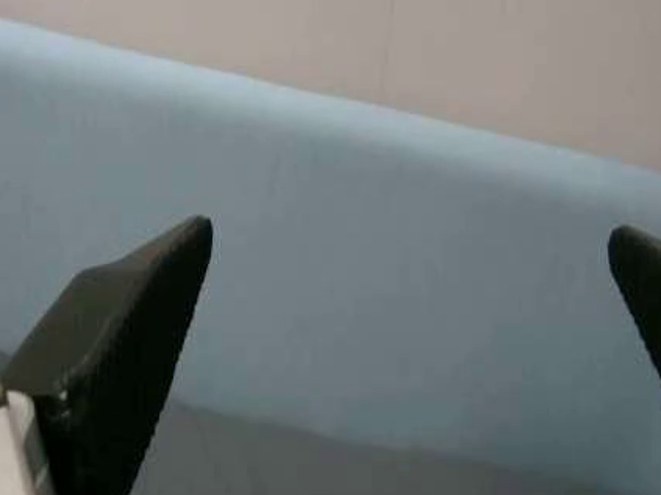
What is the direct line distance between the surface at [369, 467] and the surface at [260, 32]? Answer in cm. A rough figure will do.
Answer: 56 centimetres
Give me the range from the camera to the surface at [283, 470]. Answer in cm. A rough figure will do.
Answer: 78 centimetres
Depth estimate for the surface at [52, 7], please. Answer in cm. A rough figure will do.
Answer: 85 centimetres
